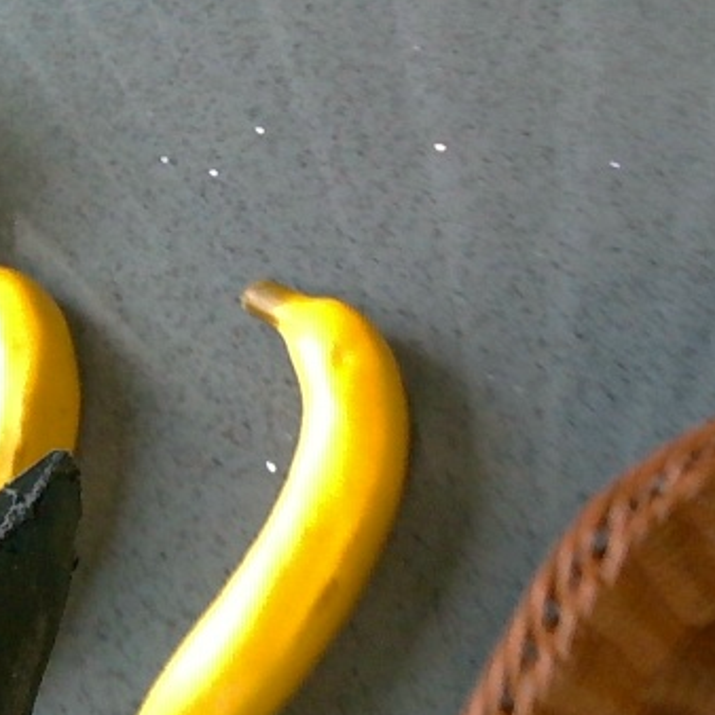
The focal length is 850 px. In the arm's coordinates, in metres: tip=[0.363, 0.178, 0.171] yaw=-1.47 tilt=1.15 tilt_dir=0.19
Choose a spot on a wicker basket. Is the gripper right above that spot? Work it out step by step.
Wicker basket: pixel (652, 663)
Where the gripper would land: (495, 706)
Gap right in the picture ≈ 0.048 m
Gap up in the picture ≈ 0.018 m
Picture right, in the arm's axes = (cos(yaw), sin(yaw)) = (cos(-1.47), sin(-1.47)) = (0.101, -0.995)
Picture up, in the arm's axes = (-sin(yaw), cos(yaw)) = (0.995, 0.101)
Move = gap right * picture right + gap up * picture up = 0.048 * (0.101, -0.995) + 0.018 * (0.995, 0.101) = (0.023, -0.046) m
Goal = tip + move = (0.363, 0.178) + (0.023, -0.046) = (0.386, 0.132) m
Distance to move = sqrt(0.023^2 + (-0.046)^2) = 0.051 m
Lined up (within 0.02 m)? 0.051 >= 0.02, so no
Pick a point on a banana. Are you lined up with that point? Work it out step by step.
Banana: pixel (290, 593)
Where the gripper would land: (495, 706)
Gap right in the picture ≈ -0.065 m
Gap up in the picture ≈ 0.040 m
Picture right, in the arm's axes = (cos(yaw), sin(yaw)) = (cos(-1.47), sin(-1.47)) = (0.101, -0.995)
Picture up, in the arm's axes = (-sin(yaw), cos(yaw)) = (0.995, 0.101)
Move = gap right * picture right + gap up * picture up = -0.065 * (0.101, -0.995) + 0.040 * (0.995, 0.101) = (0.033, 0.069) m
Goal = tip + move = (0.363, 0.178) + (0.033, 0.069) = (0.396, 0.247) m
Distance to move = sqrt(0.033^2 + 0.069^2) = 0.076 m
Lined up (within 0.02 m)? 0.076 >= 0.02, so no
